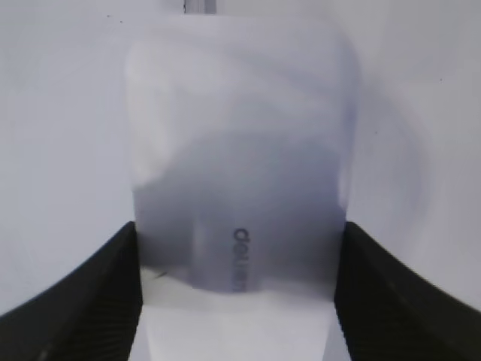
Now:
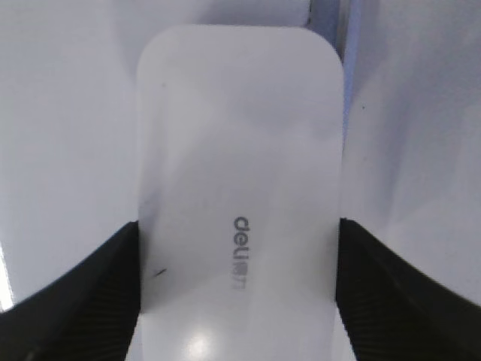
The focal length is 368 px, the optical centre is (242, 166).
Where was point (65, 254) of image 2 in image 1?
[56, 159]
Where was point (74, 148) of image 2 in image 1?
[66, 95]
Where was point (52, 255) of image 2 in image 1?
[48, 159]
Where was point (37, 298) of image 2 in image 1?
on the gripper
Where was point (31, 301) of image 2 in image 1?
on the gripper
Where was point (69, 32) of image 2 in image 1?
[69, 40]
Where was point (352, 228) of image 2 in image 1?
on the gripper
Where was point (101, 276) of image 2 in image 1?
on the gripper
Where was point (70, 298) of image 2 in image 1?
on the gripper
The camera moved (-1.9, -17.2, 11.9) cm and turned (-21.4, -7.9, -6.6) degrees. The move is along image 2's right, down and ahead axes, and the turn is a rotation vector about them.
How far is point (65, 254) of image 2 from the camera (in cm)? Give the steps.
In image 1: (56, 159)
Lens distortion: small
Corrected for the turn = (56, 159) rotated by (21.4, 7.9, 6.6) degrees = (113, -1)
Disparity in y = -1 − 254 = -255 px
Pixels from centre = -1 − 166 = -167 px
Depth = (focal length × move down − pixels from centre × move ahead) ÷ disparity = (368 × (-17.2) − (-167) × 11.9) ÷ (-255) = (-6329.6 − (-1987.3)) ÷ (-255) = -4342.3 ÷ (-255) = 17.0 cm
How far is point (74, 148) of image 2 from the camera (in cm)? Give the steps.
In image 1: (66, 95)
Lens distortion: small
Corrected for the turn = (66, 95) rotated by (21.4, 7.9, 6.6) degrees = (120, -78)
Disparity in y = -78 − 148 = -226 px
Pixels from centre = -78 − 166 = -244 px
Depth = (focal length × move down − pixels from centre × move ahead) ÷ disparity = (368 × (-17.2) − (-244) × 11.9) ÷ (-226) = (-6329.6 − (-2903.6)) ÷ (-226) = -3426 ÷ (-226) = 15.2 cm
